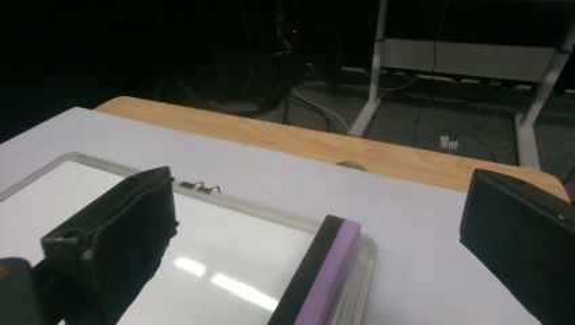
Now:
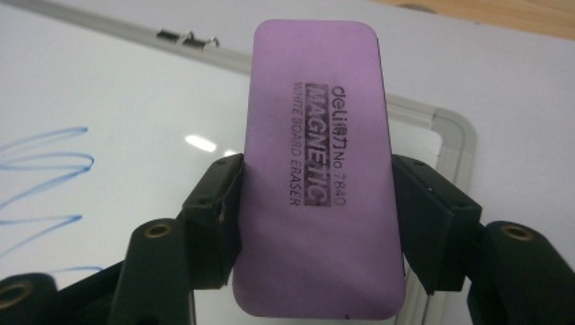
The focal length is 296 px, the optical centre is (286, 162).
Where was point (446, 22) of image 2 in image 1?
[366, 175]
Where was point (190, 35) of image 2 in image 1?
[201, 184]
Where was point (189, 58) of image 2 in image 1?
[201, 201]
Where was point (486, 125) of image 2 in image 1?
[387, 241]
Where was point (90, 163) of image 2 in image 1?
hidden
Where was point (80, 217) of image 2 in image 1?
hidden
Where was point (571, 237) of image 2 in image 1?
[436, 312]
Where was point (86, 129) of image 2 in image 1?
hidden
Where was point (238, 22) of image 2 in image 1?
[233, 175]
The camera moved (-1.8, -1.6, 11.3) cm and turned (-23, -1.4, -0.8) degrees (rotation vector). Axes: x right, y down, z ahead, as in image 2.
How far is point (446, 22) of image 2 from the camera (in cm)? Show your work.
In image 1: (366, 175)
Lens distortion: small
With the camera's turn undone = (366, 175) rotated by (23, 1.4, 0.8) degrees = (380, 52)
Shift in x = 380 - 446 = -66 px
Pixels from centre = 380 - 286 = 94 px
Depth = (focal length * move right - pixels from centre * move ahead) / shift = (296 * (-1.8) - 94 * 11.3) / (-66) = (-532.8 - 1062.2) / (-66) = -1595 / (-66) = 24.2 cm
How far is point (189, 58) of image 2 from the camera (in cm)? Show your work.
In image 1: (201, 201)
Lens distortion: small
With the camera's turn undone = (201, 201) rotated by (23, 1.4, 0.8) degrees = (207, 79)
Shift in y = 79 - 58 = 21 px
Pixels from centre = 79 - 162 = -83 px
Depth = (focal length * move down - pixels from centre * move ahead) / shift = (296 * (-1.6) - (-83) * 11.3) / 21 = (-473.6 - (-937.9)) / 21 = 464.3 / 21 = 22.1 cm
